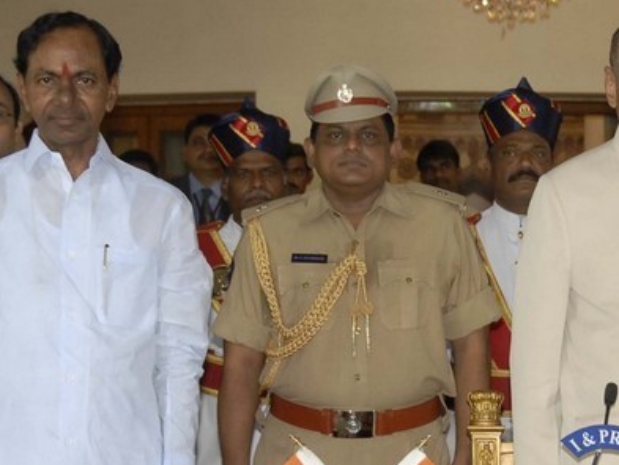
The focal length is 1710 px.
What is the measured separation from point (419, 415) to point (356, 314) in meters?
0.31

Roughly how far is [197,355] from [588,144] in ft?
27.1

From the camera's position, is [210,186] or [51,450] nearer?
[51,450]

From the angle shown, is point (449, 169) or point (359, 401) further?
point (449, 169)

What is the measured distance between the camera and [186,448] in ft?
12.1

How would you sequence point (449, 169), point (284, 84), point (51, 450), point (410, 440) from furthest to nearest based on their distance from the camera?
1. point (284, 84)
2. point (449, 169)
3. point (410, 440)
4. point (51, 450)

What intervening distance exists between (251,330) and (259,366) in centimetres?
11

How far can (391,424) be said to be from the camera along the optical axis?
4.34m

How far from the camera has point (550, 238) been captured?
3.63 metres

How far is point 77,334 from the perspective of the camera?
3.59 metres

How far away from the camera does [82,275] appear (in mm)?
3641

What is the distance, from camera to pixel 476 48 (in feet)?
37.9

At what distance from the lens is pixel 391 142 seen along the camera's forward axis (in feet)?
15.2

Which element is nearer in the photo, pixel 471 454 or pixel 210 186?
pixel 471 454

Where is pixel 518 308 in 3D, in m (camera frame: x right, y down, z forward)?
(0.45, 0.16, 3.64)

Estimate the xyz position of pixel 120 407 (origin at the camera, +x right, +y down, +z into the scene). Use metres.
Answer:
(-0.39, 0.37, 3.60)

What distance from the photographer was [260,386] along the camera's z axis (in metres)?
4.55

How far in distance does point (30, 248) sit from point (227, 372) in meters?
0.93

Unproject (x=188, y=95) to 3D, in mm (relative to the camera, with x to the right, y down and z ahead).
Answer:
(-813, -925, 11789)

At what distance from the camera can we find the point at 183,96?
11.8 metres

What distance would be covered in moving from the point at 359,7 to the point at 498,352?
6762mm

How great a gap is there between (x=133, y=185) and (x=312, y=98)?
879 mm

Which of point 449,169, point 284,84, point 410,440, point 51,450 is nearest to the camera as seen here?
point 51,450
